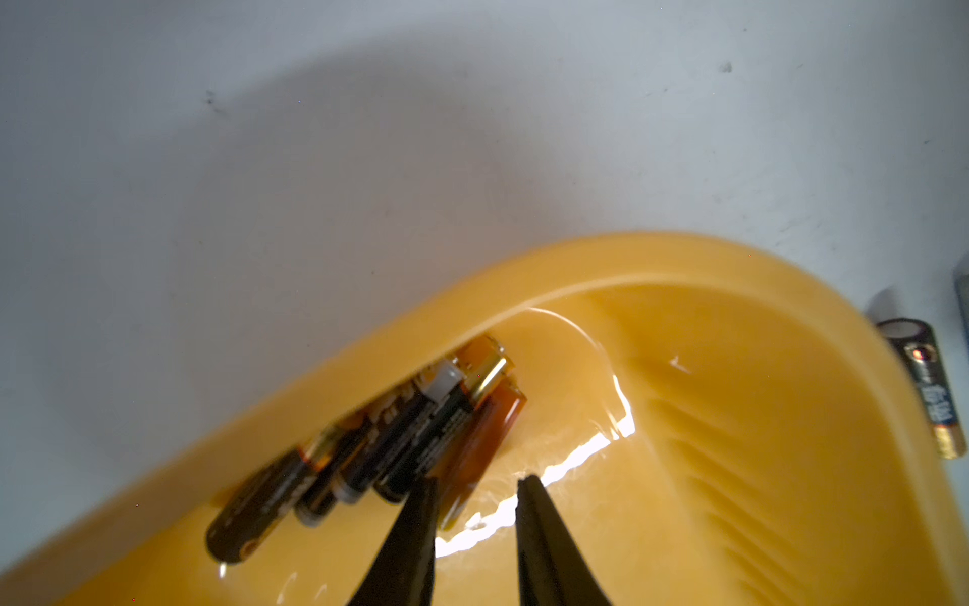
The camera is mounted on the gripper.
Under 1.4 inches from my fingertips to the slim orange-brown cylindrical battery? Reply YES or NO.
YES.

